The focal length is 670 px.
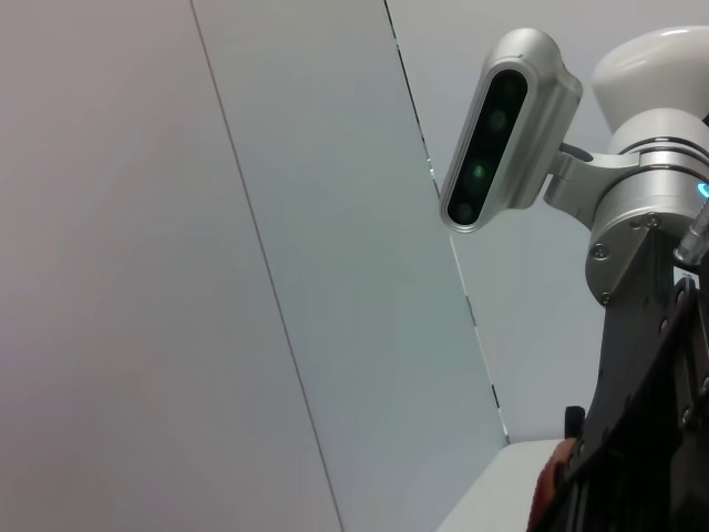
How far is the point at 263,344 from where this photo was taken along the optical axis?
0.629 metres

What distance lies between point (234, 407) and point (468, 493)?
0.417 metres

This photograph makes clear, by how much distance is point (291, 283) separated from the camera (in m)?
0.679

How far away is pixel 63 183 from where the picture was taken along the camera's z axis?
49.0 centimetres

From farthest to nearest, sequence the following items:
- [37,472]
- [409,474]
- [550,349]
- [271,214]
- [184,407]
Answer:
[550,349], [409,474], [271,214], [184,407], [37,472]

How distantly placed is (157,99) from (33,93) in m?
0.114

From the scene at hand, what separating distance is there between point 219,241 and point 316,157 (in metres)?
0.195

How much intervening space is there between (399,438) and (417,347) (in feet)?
0.406

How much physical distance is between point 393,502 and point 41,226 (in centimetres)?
48.0

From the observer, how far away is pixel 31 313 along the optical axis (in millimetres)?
453

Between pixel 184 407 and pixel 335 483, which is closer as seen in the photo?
pixel 184 407

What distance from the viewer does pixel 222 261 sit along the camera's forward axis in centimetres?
60.6

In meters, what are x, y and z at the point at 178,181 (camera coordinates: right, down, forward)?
(-0.144, -0.075, 0.581)

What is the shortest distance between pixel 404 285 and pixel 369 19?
0.366 m

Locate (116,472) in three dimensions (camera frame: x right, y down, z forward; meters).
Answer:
(-0.163, 0.144, 0.481)

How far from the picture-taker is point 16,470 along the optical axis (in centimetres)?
42.5

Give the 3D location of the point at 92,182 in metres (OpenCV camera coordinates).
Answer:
(-0.191, -0.065, 0.511)

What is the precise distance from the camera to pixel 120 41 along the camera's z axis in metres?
0.557

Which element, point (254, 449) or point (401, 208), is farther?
point (401, 208)

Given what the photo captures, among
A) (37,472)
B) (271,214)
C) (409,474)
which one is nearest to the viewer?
(37,472)

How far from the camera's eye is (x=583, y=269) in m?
0.902

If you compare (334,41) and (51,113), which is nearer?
(51,113)

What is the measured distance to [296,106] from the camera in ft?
2.439
